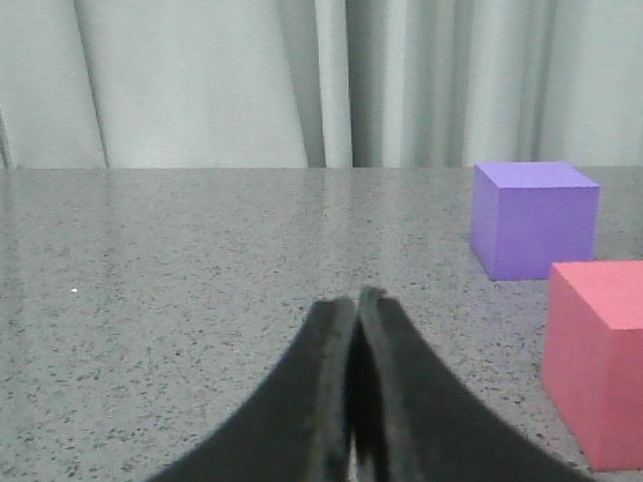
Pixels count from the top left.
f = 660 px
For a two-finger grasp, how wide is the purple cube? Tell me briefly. Roughly 8.0 centimetres.
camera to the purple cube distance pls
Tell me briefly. Looks like 39.4 centimetres.
